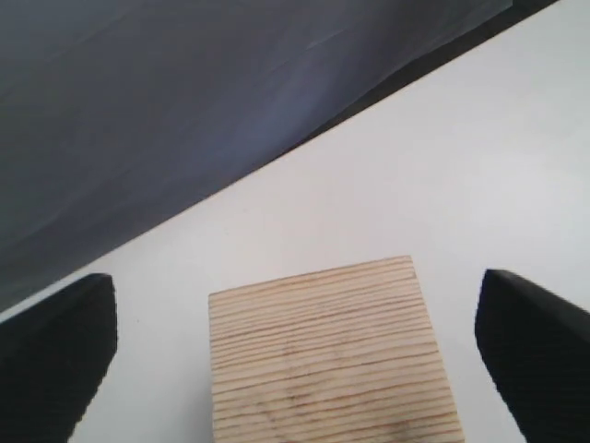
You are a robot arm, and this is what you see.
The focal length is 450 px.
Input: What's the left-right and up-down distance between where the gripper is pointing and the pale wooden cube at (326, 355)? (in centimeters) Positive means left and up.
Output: -1.0, -3.4
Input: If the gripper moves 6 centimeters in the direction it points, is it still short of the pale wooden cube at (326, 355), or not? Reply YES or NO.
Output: NO
